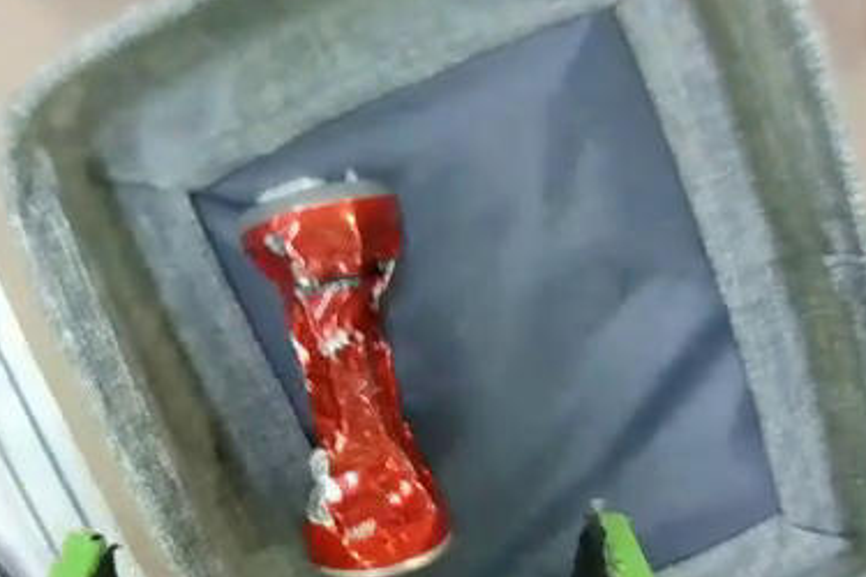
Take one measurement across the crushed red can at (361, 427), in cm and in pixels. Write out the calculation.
Actual span ≈ 12.7 cm
Opposite edges: (313, 183), (391, 576)
Span in the image = √((391 − 313)² + (576 − 183)²) = 401 px
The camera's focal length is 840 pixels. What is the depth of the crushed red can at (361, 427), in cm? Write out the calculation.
Distance from the camera = focal length × actual span / span in the image = 840 × 12.7 / 401 = 26.6 cm
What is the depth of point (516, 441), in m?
0.297
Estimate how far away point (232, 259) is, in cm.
29.4
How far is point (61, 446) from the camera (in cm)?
47.2
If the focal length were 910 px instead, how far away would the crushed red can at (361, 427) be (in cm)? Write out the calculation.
Distance from the camera = focal length × actual span / span in the image = 910 × 12.7 / 401 = 28.8 cm
